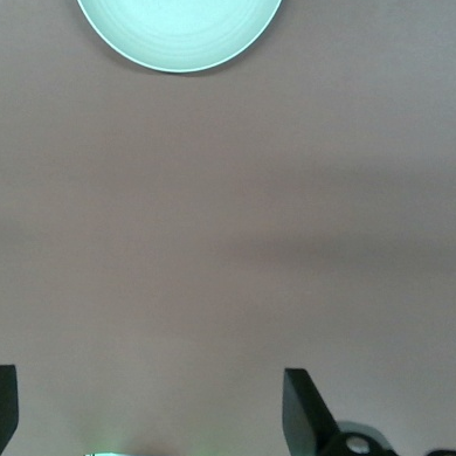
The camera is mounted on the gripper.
The forward distance from the fingertips along the tool axis to the mint green plate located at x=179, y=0 is 35 centimetres.
The alignment correction needed for the mint green plate in the gripper's own frame is 1 centimetre right and 25 centimetres up.
